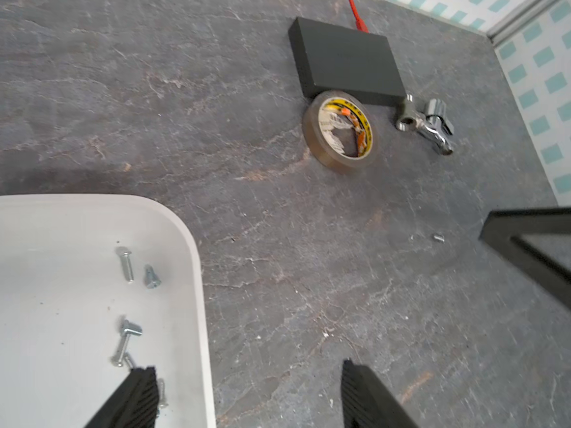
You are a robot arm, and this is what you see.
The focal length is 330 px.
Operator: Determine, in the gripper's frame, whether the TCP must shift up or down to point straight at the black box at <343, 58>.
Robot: up
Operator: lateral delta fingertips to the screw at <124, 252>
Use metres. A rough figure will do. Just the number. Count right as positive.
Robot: -0.10
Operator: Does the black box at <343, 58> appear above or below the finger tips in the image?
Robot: above
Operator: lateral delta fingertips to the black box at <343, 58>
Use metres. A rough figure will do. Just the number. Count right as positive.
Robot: 0.13
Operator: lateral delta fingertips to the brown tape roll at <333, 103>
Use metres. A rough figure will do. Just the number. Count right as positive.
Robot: 0.11
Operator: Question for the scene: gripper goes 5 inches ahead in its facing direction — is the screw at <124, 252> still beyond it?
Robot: yes
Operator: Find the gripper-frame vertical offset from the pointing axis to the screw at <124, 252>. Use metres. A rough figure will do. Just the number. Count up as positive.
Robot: -0.07
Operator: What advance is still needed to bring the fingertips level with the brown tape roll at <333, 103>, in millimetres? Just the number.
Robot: 358
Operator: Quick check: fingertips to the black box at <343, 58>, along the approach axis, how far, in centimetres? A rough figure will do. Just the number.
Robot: 40
